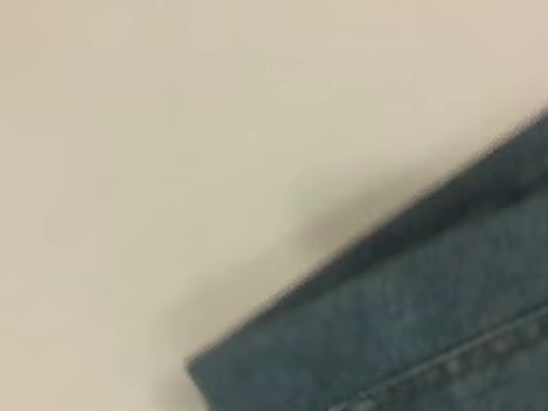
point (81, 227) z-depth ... 38.5 centimeters
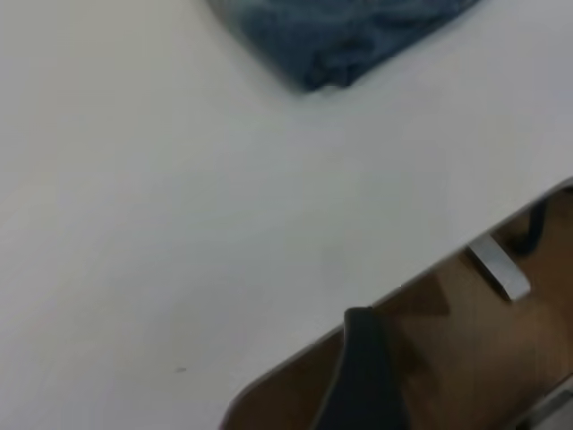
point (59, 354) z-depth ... 39.9 centimeters
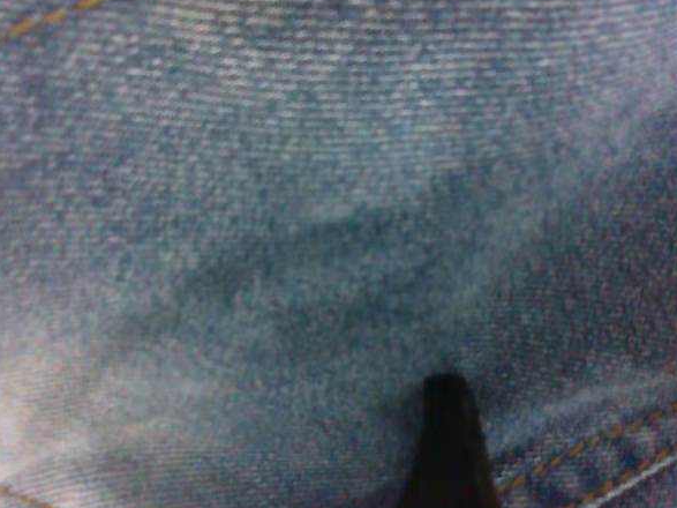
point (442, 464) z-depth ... 9.5 centimeters
